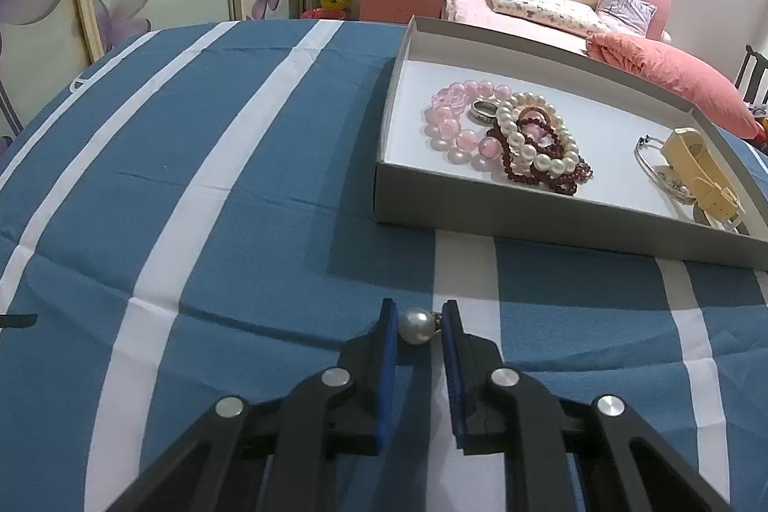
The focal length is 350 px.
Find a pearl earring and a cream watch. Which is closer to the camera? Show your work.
Pearl earring: pixel (417, 324), depth ≈ 11.9 cm
Cream watch: pixel (698, 170), depth ≈ 18.8 cm
Compare the depths: 11.9 < 18.8
Answer: pearl earring
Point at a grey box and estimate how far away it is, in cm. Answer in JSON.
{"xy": [534, 220], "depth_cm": 14.8}
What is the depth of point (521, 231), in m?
0.15
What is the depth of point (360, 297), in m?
0.13
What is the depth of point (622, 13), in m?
1.55
